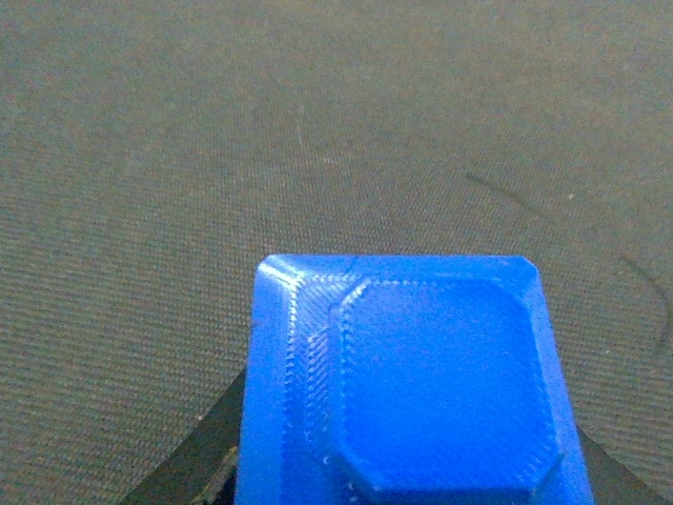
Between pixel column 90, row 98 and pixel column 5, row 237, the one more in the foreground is pixel column 5, row 237.
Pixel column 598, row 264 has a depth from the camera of 6.7 inches.
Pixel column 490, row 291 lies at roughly 2.6 inches from the camera.
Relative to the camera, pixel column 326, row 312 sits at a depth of 2.4 inches.
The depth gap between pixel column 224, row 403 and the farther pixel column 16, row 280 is 3.0 inches.
